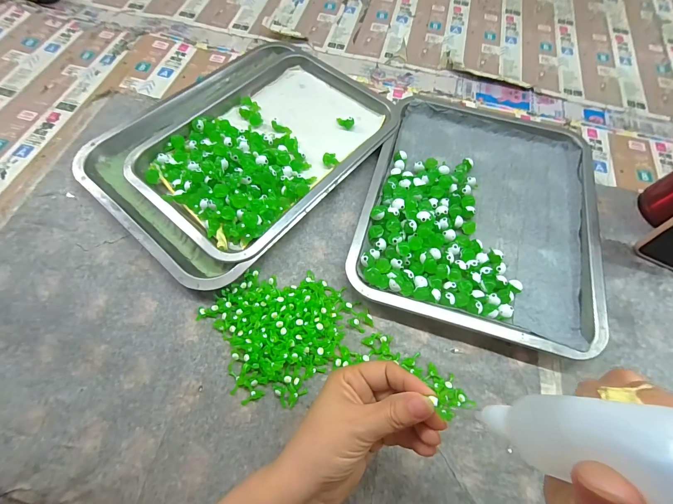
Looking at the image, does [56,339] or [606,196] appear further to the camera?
[606,196]

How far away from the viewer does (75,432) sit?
261mm

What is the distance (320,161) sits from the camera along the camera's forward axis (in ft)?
1.279

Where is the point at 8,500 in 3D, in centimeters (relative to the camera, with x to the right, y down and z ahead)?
(-26.1, 19.7, 24.1)

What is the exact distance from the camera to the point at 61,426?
262 mm

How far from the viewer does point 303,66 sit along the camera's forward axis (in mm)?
454

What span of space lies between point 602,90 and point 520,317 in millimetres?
431

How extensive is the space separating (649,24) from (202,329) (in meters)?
0.894

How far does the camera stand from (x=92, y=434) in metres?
0.260

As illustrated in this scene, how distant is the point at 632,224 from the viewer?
14.80 inches

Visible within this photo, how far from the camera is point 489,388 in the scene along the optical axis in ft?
0.946

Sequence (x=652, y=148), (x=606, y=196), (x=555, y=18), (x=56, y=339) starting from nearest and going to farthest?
1. (x=56, y=339)
2. (x=606, y=196)
3. (x=652, y=148)
4. (x=555, y=18)

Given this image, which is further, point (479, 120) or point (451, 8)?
point (451, 8)

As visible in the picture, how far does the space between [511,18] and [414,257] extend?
1.756ft

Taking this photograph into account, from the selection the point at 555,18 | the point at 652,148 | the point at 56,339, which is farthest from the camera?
the point at 555,18

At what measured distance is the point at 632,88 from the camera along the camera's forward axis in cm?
48.2

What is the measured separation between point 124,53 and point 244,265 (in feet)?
1.405

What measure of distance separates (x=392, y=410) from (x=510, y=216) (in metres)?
0.290

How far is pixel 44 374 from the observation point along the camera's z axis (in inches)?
11.02

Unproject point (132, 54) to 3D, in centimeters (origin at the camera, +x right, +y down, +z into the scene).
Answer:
(-31.6, -30.8, 47.1)

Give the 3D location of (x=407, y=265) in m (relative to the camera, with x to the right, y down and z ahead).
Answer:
(0.077, 0.014, 0.329)

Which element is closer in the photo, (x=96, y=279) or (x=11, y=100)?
(x=96, y=279)

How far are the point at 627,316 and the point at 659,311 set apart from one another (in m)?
0.035
